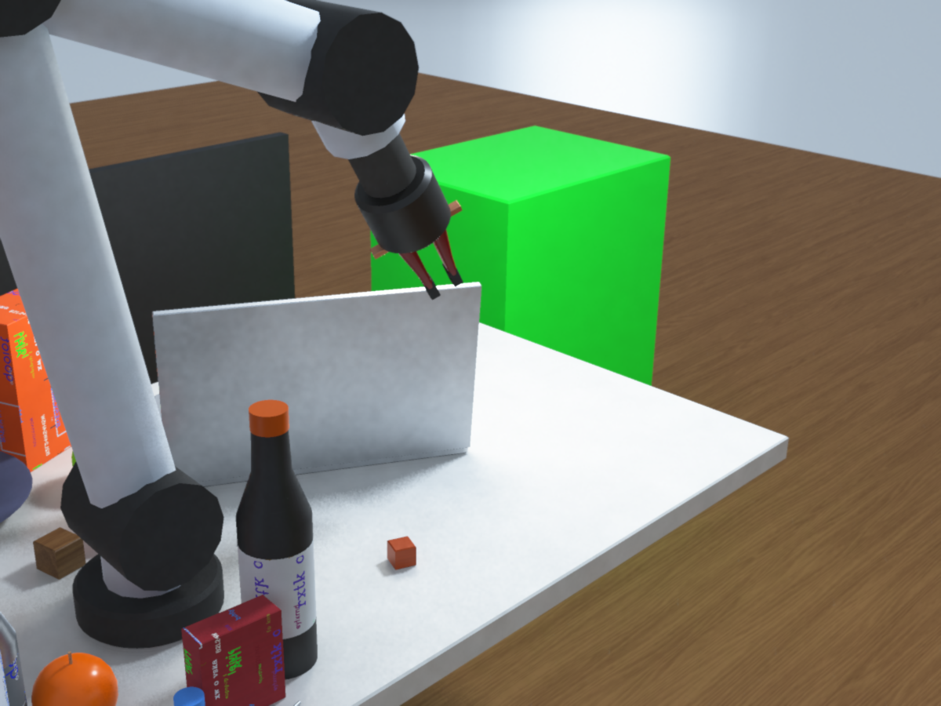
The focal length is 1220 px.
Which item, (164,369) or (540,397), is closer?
(164,369)

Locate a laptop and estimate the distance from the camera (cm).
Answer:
(328, 376), 125.5 cm

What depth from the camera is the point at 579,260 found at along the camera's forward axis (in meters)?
2.218

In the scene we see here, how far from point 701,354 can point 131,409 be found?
2.436 m

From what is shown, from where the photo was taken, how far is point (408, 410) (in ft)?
4.287

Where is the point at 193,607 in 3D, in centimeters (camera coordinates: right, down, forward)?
(-23.4, 21.5, 103.5)

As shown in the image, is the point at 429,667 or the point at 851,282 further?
the point at 851,282

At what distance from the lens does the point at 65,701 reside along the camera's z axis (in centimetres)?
89.9

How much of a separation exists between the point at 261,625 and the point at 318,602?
16.5 cm

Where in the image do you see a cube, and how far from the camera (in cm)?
[59,553], 111.1 cm

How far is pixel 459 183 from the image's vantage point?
2.121 metres

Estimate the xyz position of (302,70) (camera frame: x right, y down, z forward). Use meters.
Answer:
(-0.131, -0.221, 0.955)

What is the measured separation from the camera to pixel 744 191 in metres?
4.713

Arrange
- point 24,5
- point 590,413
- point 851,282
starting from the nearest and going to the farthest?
point 24,5 → point 590,413 → point 851,282

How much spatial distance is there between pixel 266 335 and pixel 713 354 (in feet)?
7.209

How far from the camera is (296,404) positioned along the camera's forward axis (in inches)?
49.63

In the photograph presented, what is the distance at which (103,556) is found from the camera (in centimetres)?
101.7

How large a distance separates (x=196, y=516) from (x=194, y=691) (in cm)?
16.0

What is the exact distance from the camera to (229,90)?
20.672 feet
